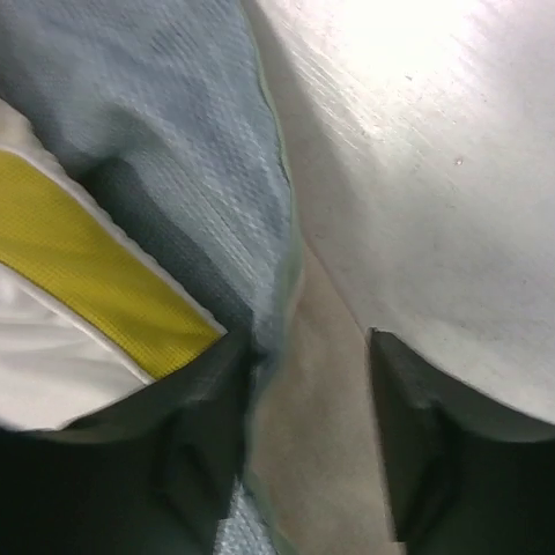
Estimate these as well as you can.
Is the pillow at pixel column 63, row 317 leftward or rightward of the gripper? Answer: left
